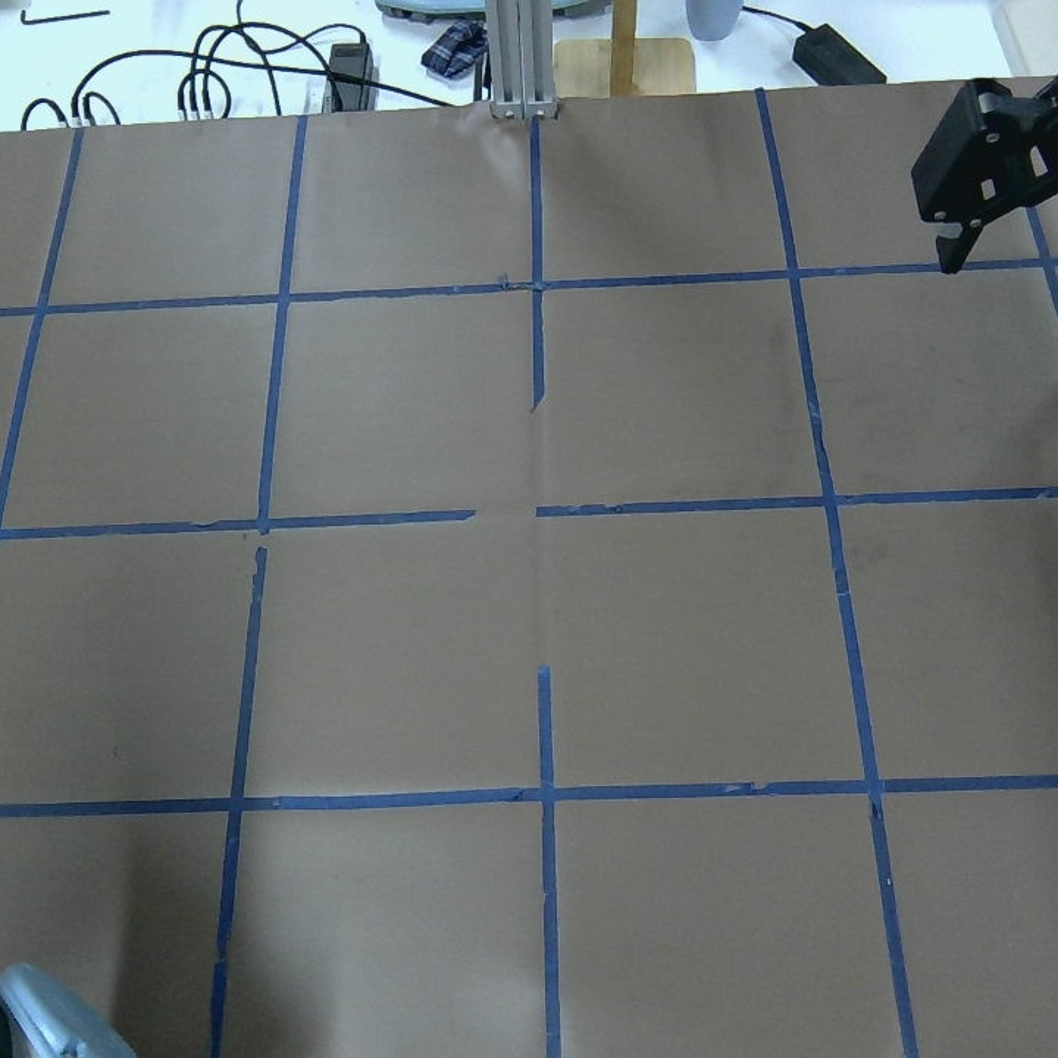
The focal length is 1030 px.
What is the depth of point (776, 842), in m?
0.76
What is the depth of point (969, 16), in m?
1.21
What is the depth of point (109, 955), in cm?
75.4
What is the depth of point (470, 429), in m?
0.92
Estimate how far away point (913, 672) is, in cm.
80.9
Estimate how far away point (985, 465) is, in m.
0.88
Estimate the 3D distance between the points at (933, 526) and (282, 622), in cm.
55.0
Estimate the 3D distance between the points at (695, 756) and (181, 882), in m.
0.40
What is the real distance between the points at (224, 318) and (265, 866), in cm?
51.4
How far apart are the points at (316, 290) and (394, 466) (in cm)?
21.2
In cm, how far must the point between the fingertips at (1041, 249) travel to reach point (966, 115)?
11.5
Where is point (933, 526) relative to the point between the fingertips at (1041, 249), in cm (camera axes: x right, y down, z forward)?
9.1, 13.6, 35.5
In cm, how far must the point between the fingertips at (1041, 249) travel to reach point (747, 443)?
40.5
